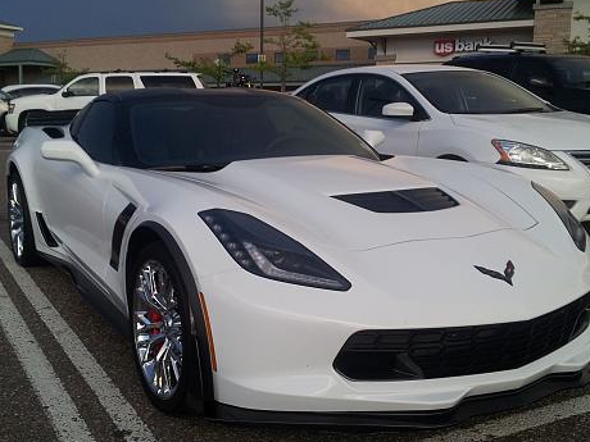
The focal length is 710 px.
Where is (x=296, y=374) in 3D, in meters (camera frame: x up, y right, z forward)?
(-0.52, 0.01, 2.41)

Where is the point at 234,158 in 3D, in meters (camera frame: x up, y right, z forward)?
(0.32, -0.31, 3.65)

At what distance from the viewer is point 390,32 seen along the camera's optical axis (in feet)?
98.0

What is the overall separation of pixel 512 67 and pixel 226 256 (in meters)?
8.56

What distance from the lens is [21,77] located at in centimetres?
5806

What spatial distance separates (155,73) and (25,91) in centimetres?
1198

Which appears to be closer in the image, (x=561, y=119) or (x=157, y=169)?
(x=157, y=169)

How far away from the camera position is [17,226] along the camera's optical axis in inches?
212

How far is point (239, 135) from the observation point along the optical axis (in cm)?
385

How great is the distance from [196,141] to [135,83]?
11.6 m

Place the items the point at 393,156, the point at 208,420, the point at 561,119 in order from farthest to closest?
the point at 561,119 > the point at 393,156 > the point at 208,420

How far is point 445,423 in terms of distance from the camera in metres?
2.37

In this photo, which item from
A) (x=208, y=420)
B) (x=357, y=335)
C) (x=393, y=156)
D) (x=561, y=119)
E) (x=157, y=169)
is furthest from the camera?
(x=561, y=119)

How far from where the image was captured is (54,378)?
3.31 m

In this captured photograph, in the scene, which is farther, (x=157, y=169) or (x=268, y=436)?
(x=157, y=169)

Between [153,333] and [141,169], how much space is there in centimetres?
90

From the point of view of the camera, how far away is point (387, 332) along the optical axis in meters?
2.35

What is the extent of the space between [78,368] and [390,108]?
364 cm

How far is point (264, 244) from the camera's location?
260cm

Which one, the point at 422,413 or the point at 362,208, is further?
the point at 362,208

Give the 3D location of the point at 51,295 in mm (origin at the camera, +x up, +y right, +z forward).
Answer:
(-489, -1599, 4663)

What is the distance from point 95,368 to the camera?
344cm

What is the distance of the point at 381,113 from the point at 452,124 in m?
0.81
